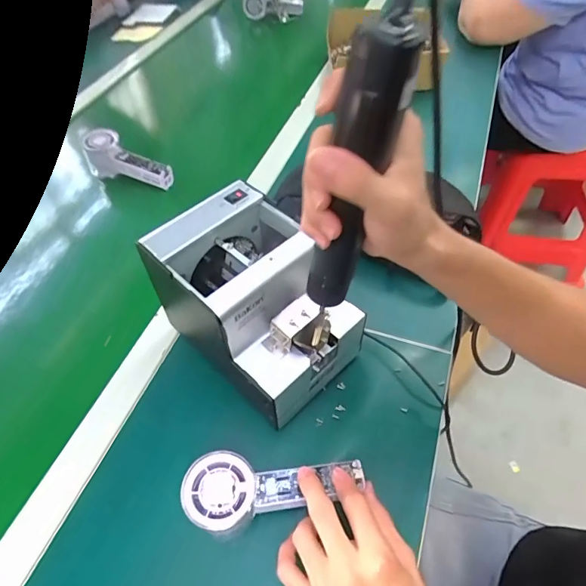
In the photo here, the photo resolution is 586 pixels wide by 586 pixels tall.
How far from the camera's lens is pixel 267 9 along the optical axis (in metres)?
1.17

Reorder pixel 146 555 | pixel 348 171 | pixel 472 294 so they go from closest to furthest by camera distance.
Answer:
pixel 348 171 → pixel 472 294 → pixel 146 555

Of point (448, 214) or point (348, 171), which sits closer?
point (348, 171)

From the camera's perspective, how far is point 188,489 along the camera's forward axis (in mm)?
339

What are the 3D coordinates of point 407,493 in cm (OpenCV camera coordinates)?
(10.9, 19.1, 41.0)

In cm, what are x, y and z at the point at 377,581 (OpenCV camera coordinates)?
(5.5, 18.8, 28.0)

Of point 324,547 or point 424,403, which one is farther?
point 424,403

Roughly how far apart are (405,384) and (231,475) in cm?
20.1

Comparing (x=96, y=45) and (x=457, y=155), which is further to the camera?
(x=96, y=45)

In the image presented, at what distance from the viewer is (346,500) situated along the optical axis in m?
0.32

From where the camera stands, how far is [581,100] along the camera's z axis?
1025 millimetres

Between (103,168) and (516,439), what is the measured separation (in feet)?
4.08

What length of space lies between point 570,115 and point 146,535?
125.1 centimetres

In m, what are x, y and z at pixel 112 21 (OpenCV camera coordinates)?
(-0.500, -0.753, 1.192)

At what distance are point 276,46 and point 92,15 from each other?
1.757 ft

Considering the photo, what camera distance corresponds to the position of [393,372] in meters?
0.46

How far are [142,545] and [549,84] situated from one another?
1247mm

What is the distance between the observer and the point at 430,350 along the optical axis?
47.8 centimetres

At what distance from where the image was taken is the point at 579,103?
1032 mm

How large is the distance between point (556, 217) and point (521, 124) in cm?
73.9

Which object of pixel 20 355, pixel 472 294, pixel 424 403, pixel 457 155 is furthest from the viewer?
pixel 457 155

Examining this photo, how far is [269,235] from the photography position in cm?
46.9

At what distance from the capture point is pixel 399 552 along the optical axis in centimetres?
32.3
